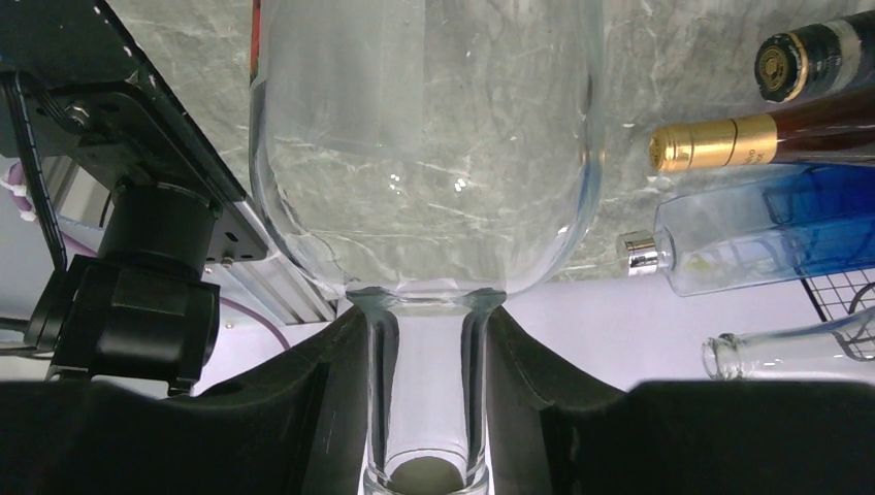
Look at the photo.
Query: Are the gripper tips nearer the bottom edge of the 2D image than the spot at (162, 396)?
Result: No.
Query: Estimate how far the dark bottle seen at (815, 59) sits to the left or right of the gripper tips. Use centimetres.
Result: 15.3 cm to the right, roughly.
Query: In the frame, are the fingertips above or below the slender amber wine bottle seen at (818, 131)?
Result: The fingertips appear below the slender amber wine bottle seen at (818, 131) in the frame.
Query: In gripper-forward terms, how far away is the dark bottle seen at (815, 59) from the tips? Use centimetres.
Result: Approximately 8.9 cm.
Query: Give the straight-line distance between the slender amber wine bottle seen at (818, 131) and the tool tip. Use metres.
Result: The fingertips are 0.254 m from the slender amber wine bottle seen at (818, 131).
